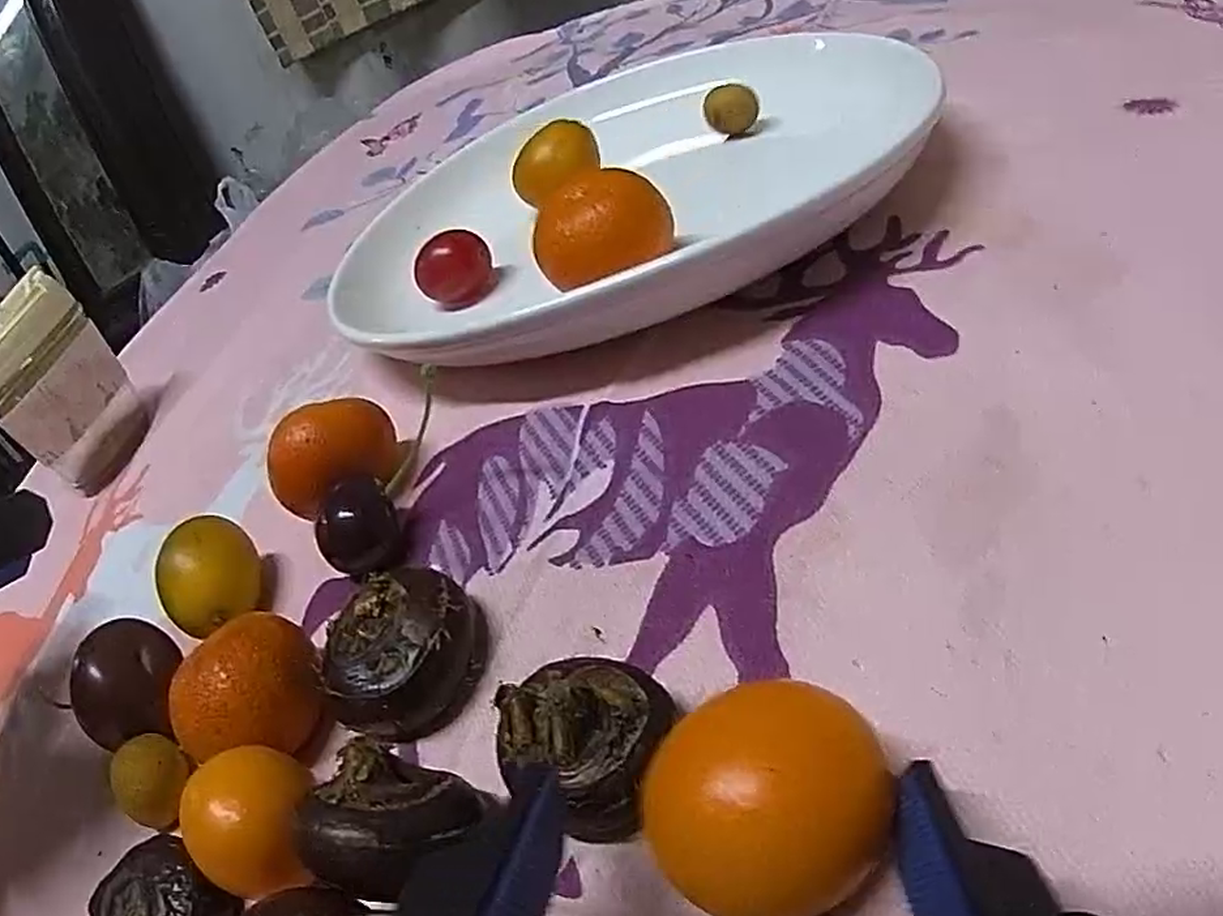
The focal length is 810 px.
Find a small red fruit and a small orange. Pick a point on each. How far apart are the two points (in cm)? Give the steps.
Small red fruit: pixel (453, 269), depth ~ 27.3 cm
Small orange: pixel (765, 799), depth ~ 10.6 cm
Difference across the image ~ 18.1 cm
Depth difference = 27.3 - 10.6 = 16.7 cm
Total distance = sqrt(difference across the image**2 + depth difference**2) = sqrt(18.1**2 + 16.7**2) = 24.6 cm
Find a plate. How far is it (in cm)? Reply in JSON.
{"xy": [852, 105], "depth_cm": 29.2}
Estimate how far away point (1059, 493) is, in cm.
15.9
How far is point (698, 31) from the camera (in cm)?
47.3
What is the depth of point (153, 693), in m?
0.188
